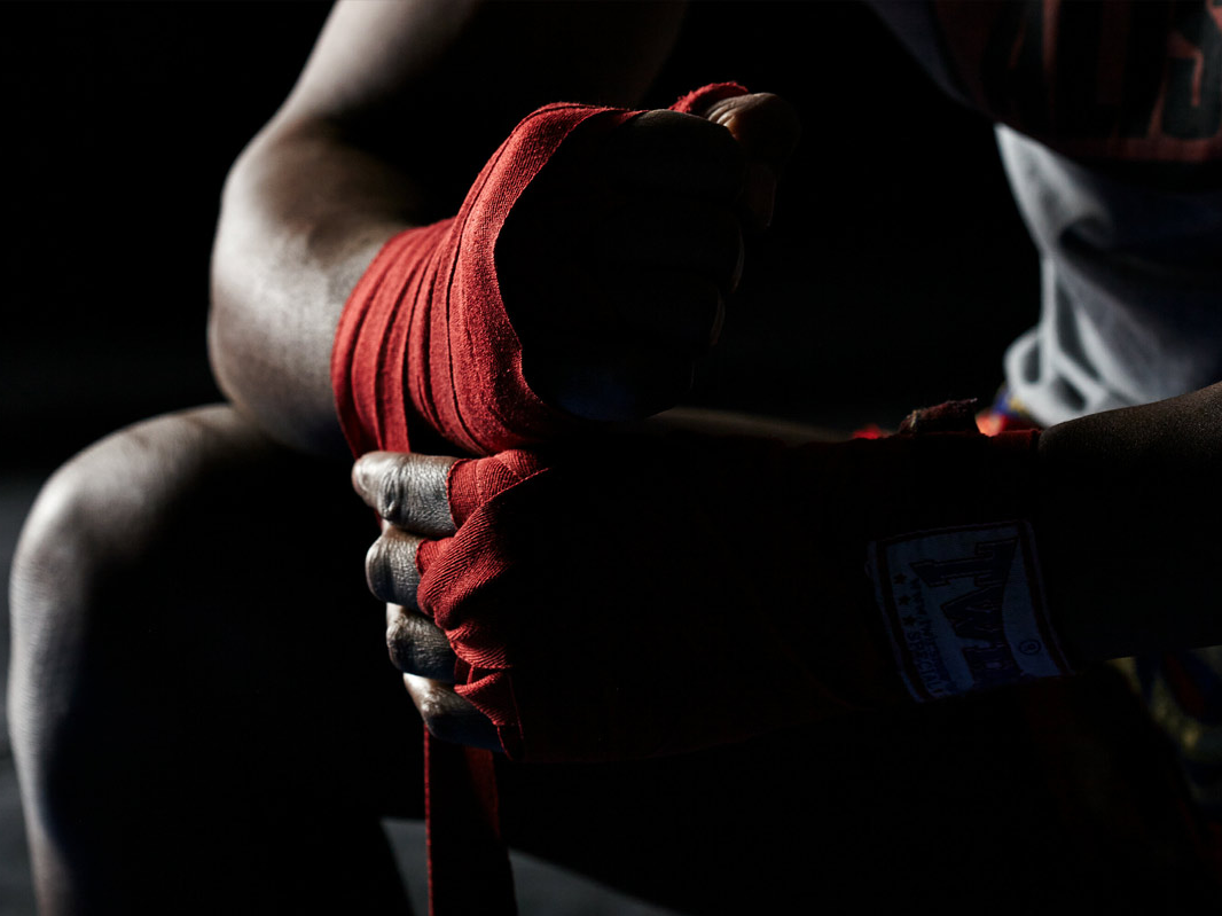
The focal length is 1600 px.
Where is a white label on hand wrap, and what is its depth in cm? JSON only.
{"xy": [964, 609], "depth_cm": 51.5}
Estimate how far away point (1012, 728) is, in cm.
64.2
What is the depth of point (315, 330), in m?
0.65
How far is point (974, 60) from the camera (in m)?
0.75
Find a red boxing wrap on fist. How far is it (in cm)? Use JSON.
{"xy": [728, 587], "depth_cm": 51.5}
